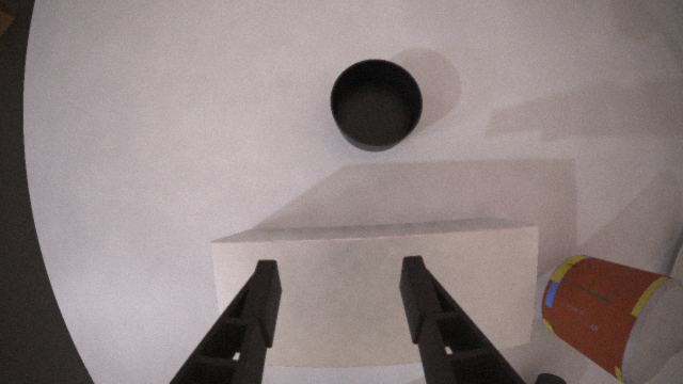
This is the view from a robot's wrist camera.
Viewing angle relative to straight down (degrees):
3 deg
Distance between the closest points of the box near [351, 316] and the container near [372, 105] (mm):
51 mm
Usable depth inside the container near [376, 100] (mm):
29 mm
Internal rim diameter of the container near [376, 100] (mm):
56 mm
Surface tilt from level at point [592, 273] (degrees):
90 deg
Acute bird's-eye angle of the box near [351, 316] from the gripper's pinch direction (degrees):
1 deg
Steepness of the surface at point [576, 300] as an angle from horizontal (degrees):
90 deg
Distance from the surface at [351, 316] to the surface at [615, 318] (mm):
162 mm
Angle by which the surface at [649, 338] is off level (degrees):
0 deg
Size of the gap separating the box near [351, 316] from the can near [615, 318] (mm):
48 mm
